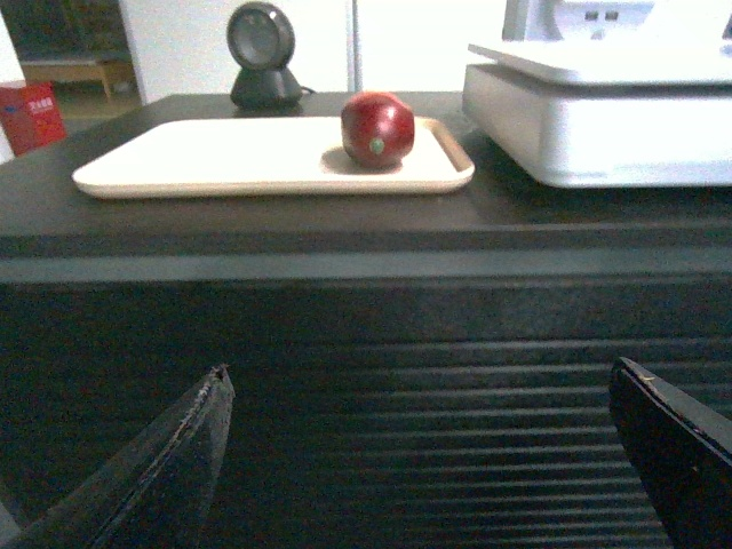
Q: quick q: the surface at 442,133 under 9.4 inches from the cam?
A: no
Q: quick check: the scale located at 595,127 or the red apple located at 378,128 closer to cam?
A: scale
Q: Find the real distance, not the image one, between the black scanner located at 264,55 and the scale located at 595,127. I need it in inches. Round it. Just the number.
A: 20
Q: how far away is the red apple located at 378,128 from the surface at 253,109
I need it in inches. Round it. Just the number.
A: 15
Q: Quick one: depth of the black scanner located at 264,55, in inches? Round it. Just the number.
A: 25
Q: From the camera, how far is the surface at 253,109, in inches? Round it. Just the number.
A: 26
